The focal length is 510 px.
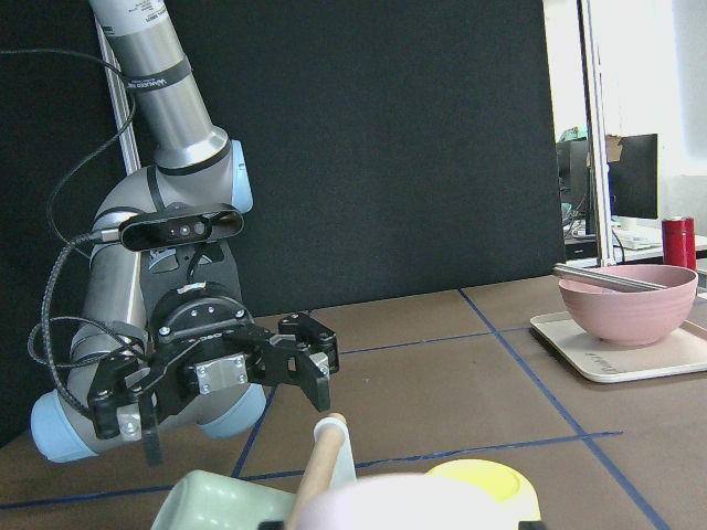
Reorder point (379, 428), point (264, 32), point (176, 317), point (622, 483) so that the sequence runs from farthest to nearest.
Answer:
point (264, 32)
point (379, 428)
point (622, 483)
point (176, 317)

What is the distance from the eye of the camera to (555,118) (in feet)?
4.493

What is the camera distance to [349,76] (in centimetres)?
128.0

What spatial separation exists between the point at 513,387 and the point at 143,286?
52.8 cm

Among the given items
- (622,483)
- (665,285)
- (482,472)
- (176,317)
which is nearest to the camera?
(482,472)

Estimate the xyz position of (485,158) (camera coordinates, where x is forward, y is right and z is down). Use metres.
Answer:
(1.311, 0.335, -0.269)

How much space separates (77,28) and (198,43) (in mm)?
274

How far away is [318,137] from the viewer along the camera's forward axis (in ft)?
4.279

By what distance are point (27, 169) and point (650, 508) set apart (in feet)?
4.227

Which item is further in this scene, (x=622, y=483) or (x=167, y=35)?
(x=167, y=35)

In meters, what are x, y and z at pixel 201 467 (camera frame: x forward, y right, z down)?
(0.621, -0.186, 0.249)

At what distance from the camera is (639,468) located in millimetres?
492

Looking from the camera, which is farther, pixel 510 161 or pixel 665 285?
pixel 510 161

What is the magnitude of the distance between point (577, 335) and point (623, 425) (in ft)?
1.011

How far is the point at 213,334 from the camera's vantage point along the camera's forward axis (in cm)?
35.8

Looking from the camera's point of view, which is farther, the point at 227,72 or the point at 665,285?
the point at 227,72

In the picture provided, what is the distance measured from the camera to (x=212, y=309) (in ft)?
1.197

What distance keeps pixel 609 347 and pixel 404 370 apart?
319 mm

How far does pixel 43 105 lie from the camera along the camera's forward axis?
117.8cm

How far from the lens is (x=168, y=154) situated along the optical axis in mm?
724

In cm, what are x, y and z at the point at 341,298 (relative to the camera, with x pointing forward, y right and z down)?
(136.2, -3.5, 9.4)

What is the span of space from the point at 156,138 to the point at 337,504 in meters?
0.693

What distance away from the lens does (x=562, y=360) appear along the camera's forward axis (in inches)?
30.78
